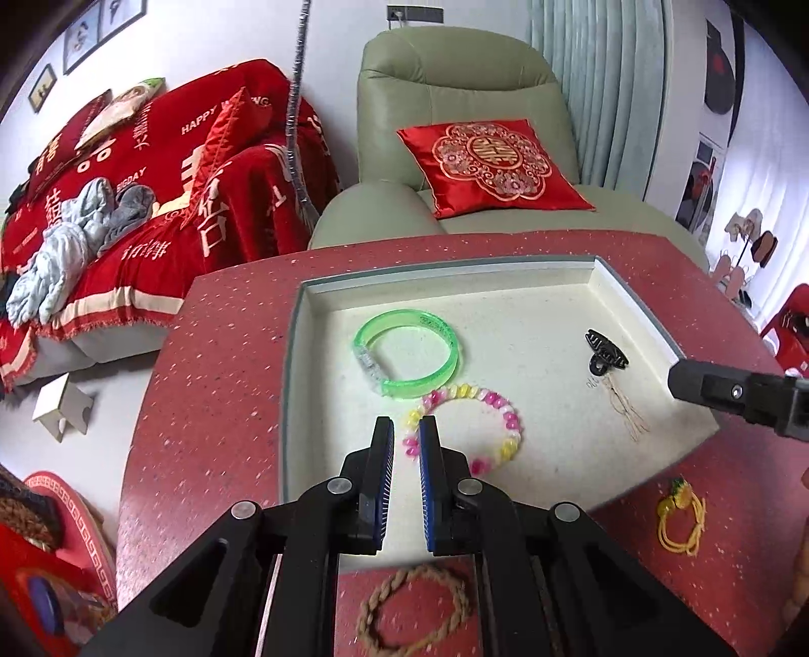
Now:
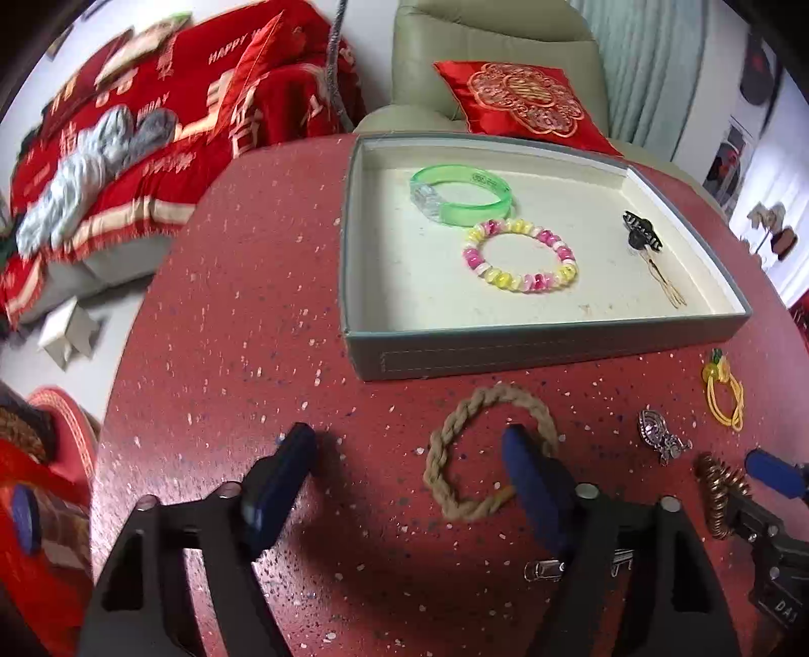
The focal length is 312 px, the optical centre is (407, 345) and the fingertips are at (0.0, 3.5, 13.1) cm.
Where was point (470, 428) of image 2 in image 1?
[394, 596]
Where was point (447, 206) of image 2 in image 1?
[388, 384]
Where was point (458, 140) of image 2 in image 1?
[407, 272]
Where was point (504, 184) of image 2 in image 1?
[453, 332]
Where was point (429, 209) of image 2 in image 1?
[372, 382]
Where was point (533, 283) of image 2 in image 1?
[471, 470]
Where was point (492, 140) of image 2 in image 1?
[441, 267]
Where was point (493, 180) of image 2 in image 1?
[441, 325]
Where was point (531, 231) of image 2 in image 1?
[477, 395]
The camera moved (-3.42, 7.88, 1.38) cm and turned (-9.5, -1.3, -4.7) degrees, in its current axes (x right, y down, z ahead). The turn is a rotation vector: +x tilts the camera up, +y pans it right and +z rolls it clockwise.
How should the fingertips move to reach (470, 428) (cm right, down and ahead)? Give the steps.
Same point in image 1: (394, 596)
Lens distortion: too large to triangulate
Estimated depth ≈ 12.7 cm
Right of the camera = (x - centre x) × depth / focal length = (470 - 407) × 12.7 / 312 = 2.6 cm
Down from the camera = (y - centre y) × depth / focal length = (428 - 345) × 12.7 / 312 = 3.4 cm
Offset = (right, down, depth) - fingertips = (2.6, 3.4, 12.7) - (0.0, 3.5, 13.1) = (2.6, -0.1, -0.4) cm
Between the fingers? maybe
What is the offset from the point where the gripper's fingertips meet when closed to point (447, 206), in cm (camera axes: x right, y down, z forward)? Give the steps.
Same point in image 1: (388, 384)
Lens distortion: too large to triangulate
Estimated depth ≈ 18.5 cm
Right of the camera ≈ 2.5 cm
Down from the camera ≈ -8.9 cm
Offset = (right, down, depth) - fingertips = (2.5, -8.9, 18.5) - (0.0, 3.5, 13.1) = (2.5, -12.4, 5.4) cm
Between the fingers? no
